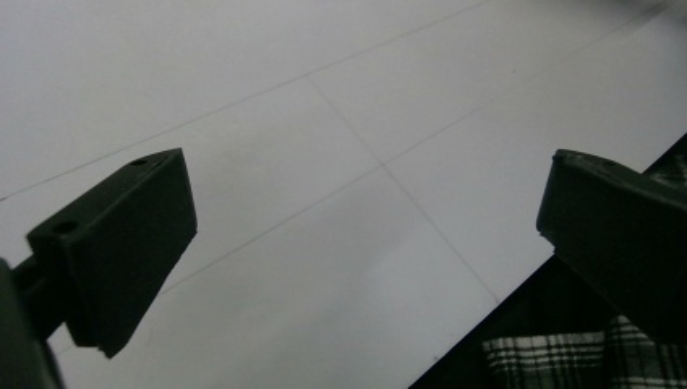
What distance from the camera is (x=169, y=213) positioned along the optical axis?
3.12 inches

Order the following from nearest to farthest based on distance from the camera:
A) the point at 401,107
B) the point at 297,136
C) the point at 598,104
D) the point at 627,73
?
the point at 297,136 → the point at 401,107 → the point at 598,104 → the point at 627,73

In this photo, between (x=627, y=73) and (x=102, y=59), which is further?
(x=627, y=73)

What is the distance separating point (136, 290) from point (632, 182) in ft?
0.33

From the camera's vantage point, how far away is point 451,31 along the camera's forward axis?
309mm

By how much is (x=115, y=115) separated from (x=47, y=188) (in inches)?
2.31

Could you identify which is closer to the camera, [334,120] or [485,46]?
[334,120]

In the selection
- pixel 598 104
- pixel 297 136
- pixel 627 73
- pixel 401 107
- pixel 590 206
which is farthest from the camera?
pixel 627 73

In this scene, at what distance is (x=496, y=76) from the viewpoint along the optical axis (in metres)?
0.29

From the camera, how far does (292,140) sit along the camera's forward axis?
23.3 cm

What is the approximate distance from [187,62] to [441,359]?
25.5cm

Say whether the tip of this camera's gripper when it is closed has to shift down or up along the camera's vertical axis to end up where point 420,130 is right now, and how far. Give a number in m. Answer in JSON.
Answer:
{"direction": "up", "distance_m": 0.041}

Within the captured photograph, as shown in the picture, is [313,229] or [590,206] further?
[313,229]

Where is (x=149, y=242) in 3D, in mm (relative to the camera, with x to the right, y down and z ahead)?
(-40, 10, 72)

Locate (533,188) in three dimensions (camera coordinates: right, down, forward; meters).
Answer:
(0.130, -0.004, 0.239)

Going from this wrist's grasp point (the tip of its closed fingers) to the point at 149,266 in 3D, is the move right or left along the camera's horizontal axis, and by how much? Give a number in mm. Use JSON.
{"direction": "left", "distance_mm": 45}

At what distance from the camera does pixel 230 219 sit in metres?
0.20

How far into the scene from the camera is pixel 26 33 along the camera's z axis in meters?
0.25

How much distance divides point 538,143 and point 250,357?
240 millimetres

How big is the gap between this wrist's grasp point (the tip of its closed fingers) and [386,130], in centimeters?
14.7

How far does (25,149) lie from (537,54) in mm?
385

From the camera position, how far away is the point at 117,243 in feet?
0.21

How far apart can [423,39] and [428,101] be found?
0.231 ft

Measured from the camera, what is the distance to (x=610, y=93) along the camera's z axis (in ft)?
0.97

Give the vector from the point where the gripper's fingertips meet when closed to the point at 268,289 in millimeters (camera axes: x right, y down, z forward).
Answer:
(-45, 54, 78)

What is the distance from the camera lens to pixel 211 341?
170mm

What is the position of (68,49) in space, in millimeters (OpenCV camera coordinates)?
(-193, -102, 245)
